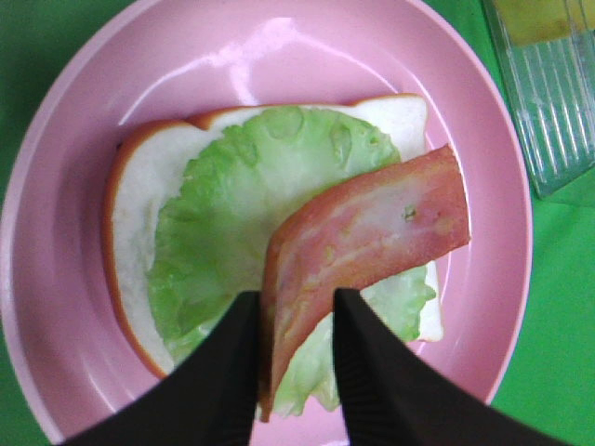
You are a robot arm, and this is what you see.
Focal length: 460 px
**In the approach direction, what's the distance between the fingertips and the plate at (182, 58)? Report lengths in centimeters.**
6.5

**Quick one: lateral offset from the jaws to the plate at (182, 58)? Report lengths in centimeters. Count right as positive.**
-3.8

